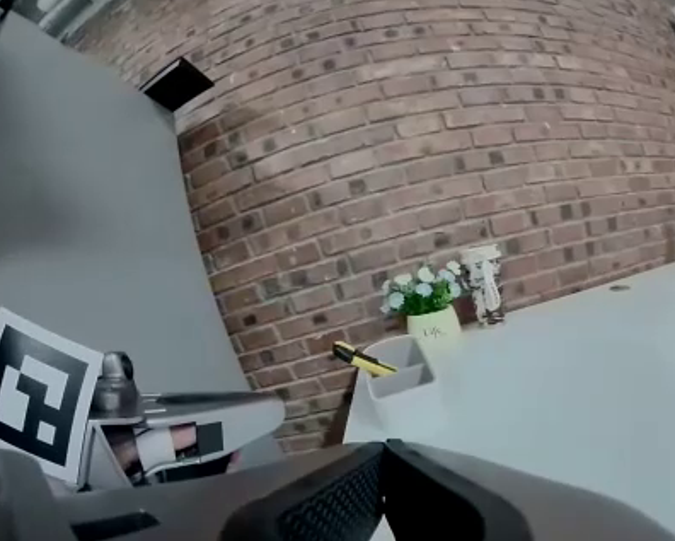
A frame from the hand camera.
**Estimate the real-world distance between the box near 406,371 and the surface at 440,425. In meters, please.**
It comes to 0.088m.

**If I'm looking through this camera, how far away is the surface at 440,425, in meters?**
It's about 0.271m away.

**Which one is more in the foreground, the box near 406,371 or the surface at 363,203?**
It's the box near 406,371.

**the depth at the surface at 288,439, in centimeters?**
Its depth is about 69.8cm.

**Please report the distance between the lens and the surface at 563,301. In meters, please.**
It's 0.503m away.

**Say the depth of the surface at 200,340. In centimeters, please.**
Close to 52.2cm.

